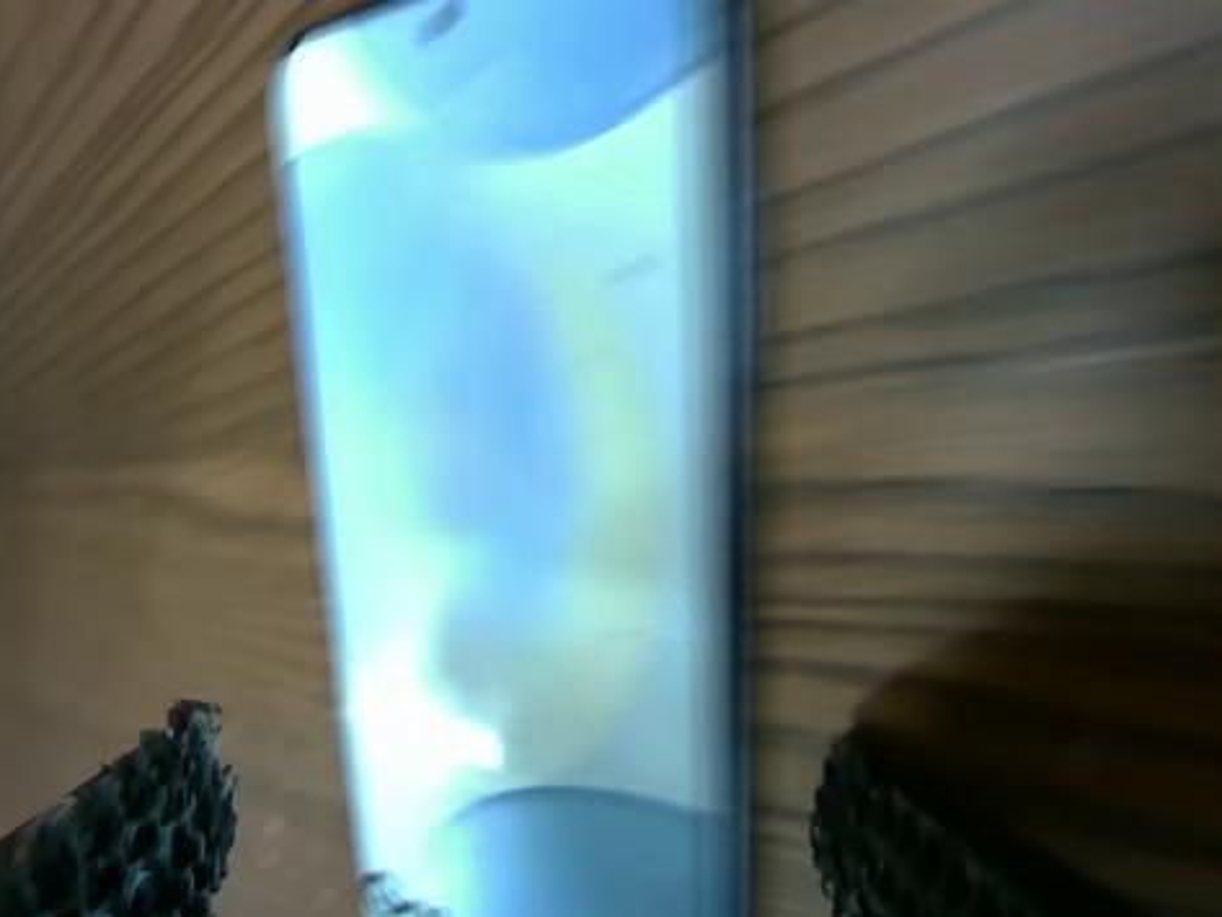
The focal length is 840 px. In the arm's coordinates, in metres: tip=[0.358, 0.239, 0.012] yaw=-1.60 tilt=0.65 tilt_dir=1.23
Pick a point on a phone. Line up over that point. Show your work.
Phone: pixel (510, 133)
Where the gripper would land: (625, 703)
Error right in the picture ≈ -0.018 m
Error up in the picture ≈ 0.071 m
Picture right, in the arm's axes = (cos(yaw), sin(yaw)) = (cos(-1.60), sin(-1.60)) = (-0.029, -1.000)
Picture up, in the arm's axes = (-sin(yaw), cos(yaw)) = (1.000, -0.029)
Move = error right · picture right + error up · picture up = -0.018 · (-0.029, -1.000) + 0.071 · (1.000, -0.029) = (0.072, 0.016) m
New position = tip + move = (0.358, 0.239) + (0.072, 0.016) = (0.430, 0.255) m
Distance to move = √(0.072² + 0.016²) = 0.074 m
Already lined up (within 0.02 m)? 0.074 ≥ 0.02, so no
